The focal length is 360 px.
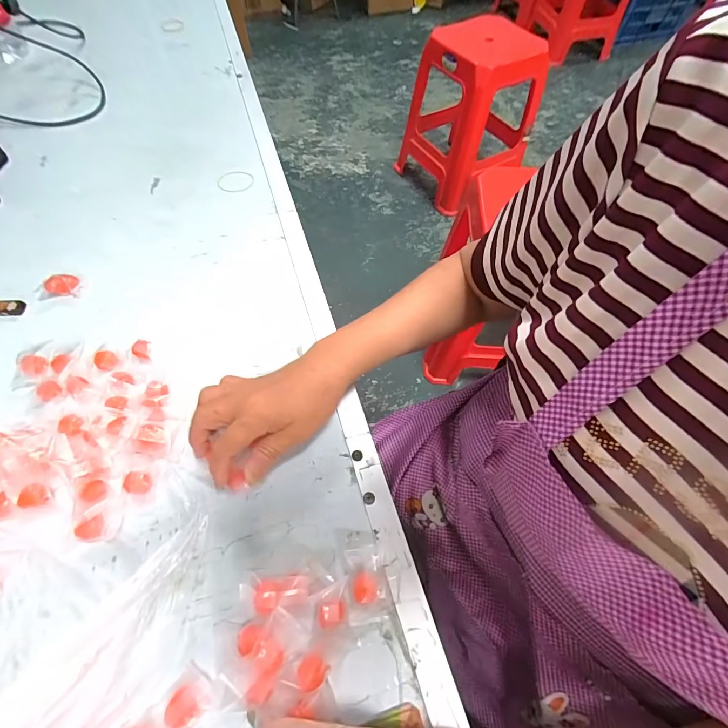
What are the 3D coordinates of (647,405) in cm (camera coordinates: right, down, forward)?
(14.8, 2.2, 19.0)

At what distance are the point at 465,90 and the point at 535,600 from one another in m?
1.351

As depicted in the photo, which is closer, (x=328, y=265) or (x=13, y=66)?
(x=13, y=66)

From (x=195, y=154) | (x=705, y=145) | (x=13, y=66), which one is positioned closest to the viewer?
(x=705, y=145)

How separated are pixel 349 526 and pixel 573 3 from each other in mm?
2863

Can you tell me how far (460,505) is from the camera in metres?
0.357

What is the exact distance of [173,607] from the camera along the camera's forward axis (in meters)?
0.278

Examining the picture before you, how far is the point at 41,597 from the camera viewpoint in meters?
0.283

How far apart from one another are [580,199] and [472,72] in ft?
3.947

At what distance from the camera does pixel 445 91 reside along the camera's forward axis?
2010 millimetres

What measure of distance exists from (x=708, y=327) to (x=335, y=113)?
7.560 feet

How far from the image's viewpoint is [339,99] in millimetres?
2081

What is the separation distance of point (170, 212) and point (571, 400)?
529 mm

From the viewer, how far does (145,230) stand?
1.563 feet

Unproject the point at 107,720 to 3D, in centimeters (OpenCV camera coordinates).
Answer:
(-15.9, 22.1, 22.5)

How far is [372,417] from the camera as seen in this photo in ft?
3.401

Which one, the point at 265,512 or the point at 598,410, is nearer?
the point at 598,410

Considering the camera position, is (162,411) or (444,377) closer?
(162,411)

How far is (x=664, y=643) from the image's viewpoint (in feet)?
0.609

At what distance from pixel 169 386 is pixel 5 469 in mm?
137

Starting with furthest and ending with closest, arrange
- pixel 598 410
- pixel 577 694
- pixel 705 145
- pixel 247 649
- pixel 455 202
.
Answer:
pixel 455 202
pixel 577 694
pixel 247 649
pixel 598 410
pixel 705 145

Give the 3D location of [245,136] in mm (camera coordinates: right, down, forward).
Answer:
(-191, -367, 584)

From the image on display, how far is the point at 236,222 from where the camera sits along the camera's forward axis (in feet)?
1.598
